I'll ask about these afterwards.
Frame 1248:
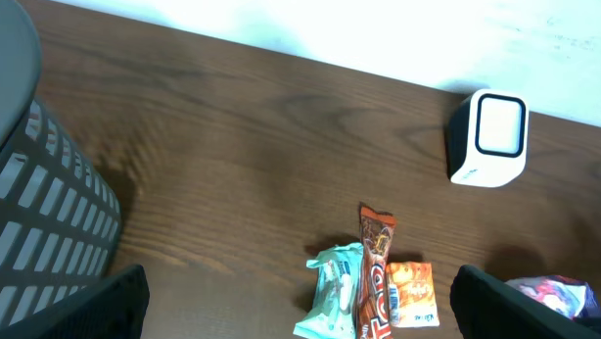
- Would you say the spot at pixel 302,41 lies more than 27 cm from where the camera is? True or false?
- True
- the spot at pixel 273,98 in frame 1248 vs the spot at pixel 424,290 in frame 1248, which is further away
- The spot at pixel 273,98 in frame 1248
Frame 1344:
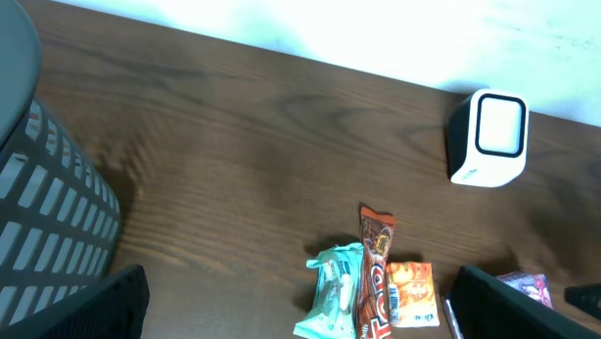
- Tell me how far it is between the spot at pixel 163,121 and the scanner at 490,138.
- ~45.7 cm
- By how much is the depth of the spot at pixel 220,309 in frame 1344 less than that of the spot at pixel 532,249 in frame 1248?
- 8.1 cm
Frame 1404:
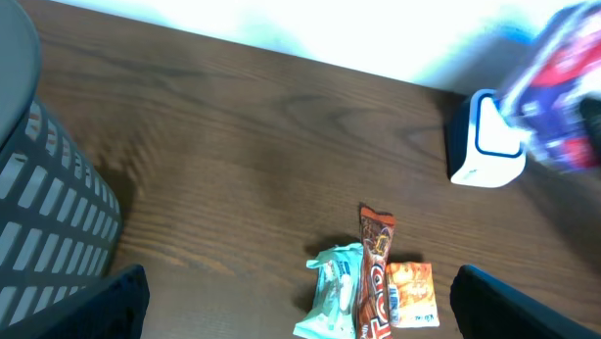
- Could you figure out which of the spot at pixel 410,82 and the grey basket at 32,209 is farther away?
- The spot at pixel 410,82
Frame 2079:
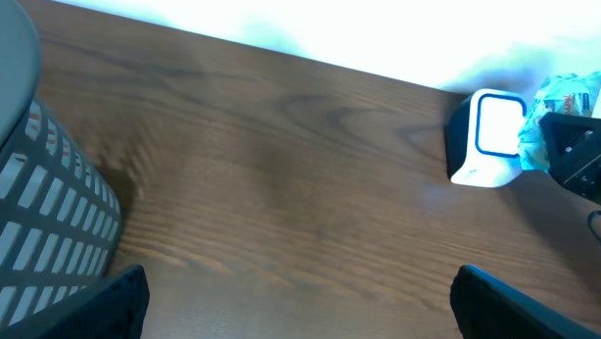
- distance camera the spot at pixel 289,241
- ~41.7 cm
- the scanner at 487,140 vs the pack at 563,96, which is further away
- The scanner
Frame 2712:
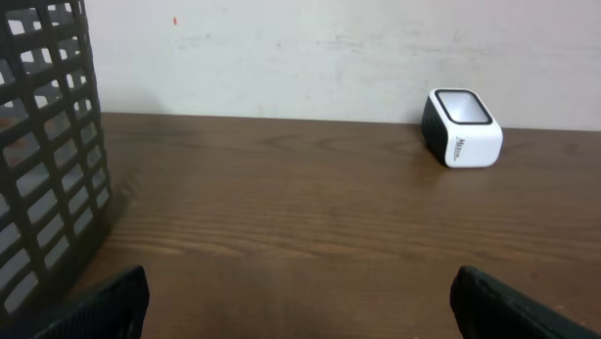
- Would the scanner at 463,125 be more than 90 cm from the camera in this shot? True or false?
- False
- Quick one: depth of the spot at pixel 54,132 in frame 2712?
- ~23.0 cm
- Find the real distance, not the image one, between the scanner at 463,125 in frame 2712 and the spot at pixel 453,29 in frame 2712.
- ~19.0 cm
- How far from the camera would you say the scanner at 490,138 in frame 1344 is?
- ~43.1 cm
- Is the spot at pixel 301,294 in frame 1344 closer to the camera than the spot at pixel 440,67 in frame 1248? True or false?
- True
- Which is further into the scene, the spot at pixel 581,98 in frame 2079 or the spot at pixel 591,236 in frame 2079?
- The spot at pixel 591,236 in frame 2079
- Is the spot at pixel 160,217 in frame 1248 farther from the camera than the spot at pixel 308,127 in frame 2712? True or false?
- False
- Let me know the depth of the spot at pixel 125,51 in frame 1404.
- ~49.0 cm
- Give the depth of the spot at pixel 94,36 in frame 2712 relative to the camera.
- ~54.4 cm
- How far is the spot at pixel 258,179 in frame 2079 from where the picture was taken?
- ~44.3 cm
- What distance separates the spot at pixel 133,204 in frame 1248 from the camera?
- ~40.8 cm
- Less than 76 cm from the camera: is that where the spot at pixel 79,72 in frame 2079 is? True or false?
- True
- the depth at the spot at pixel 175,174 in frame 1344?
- ~42.9 cm
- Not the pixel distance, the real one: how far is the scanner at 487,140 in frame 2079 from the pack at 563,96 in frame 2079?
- ~10.5 cm
